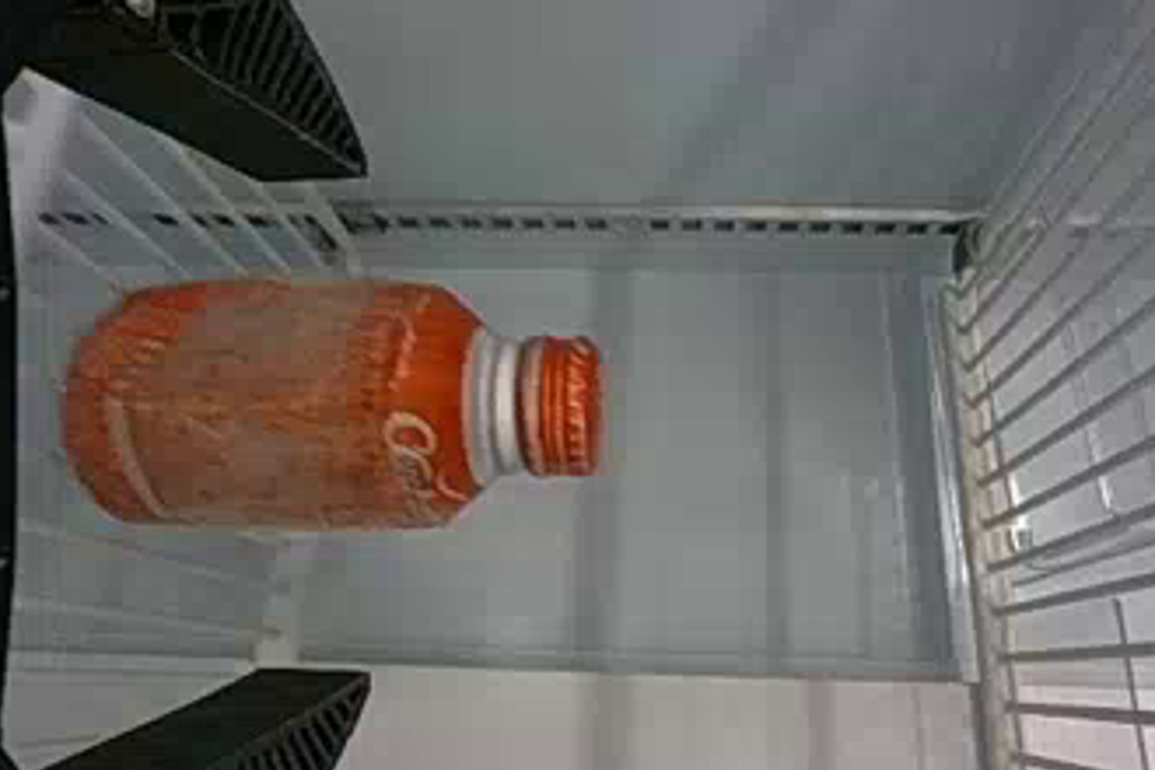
(1) I'd like to know the width of the bottle. Tell me briefly.
Solution: The bottle measures 6.1 cm across.
(2) I need the length of the bottle. Tell me briefly.
Solution: From one end to the other, the bottle is roughly 12.9 cm.
(3) Range to the bottle? Tell me briefly.
Solution: Along the camera's viewing axis, the bottle is 17.6 cm out.
